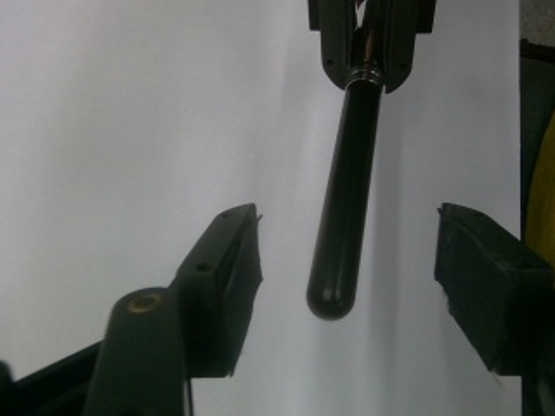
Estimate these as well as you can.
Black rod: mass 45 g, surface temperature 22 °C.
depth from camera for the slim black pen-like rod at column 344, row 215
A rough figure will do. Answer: approximately 0.09m
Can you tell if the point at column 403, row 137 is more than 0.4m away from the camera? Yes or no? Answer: no
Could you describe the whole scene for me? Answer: The camera looks past two dark gripper fingers toward a plain whitish-grey surface. Between them, a smooth black rod extends down from a dark, two-sided holder at the top. Along the right edge, past the surface, there is a dark area and a bit of something yellow.
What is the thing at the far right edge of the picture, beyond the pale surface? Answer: It's something yellow and curved, only partly in view, so I can't say exactly what it is.
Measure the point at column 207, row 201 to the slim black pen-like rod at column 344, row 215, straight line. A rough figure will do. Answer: approximately 0.11m
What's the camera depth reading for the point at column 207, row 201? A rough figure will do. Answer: approximately 0.19m
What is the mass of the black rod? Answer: 45 g
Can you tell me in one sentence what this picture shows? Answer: A slim black rod with a rounded end is held by a dark clamp-like piece above a pale surface, with dark gripper fingers on either side in the foreground.
